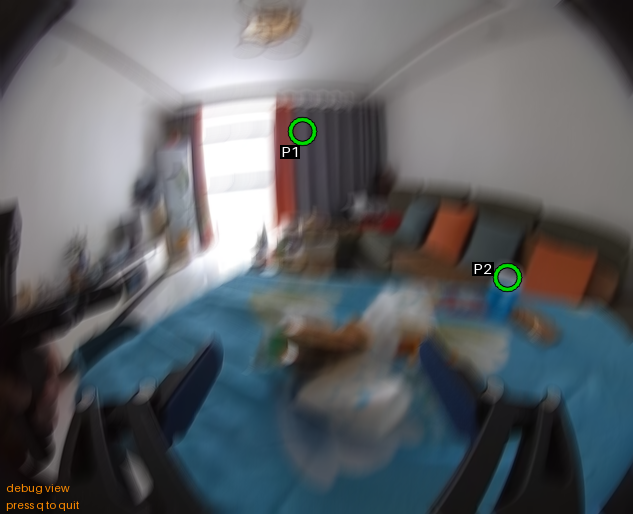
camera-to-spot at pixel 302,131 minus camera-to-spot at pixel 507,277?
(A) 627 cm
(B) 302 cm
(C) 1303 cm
B
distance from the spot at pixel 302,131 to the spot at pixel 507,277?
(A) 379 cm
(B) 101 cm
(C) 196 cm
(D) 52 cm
A
